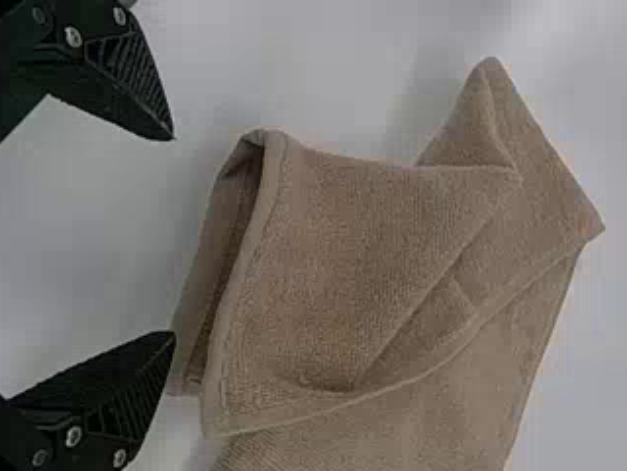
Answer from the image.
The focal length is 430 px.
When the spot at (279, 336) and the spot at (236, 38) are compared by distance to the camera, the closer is the spot at (279, 336).
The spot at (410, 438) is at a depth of 25.4 centimeters.
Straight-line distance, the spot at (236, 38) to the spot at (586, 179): 34.0 centimeters.
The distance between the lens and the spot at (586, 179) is 39.1 centimeters.
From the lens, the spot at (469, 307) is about 28.4 centimeters away.
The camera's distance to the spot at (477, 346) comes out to 28.8 centimeters.
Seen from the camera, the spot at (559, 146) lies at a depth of 38.5 centimeters.
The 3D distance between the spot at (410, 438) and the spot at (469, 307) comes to 9.3 centimeters.
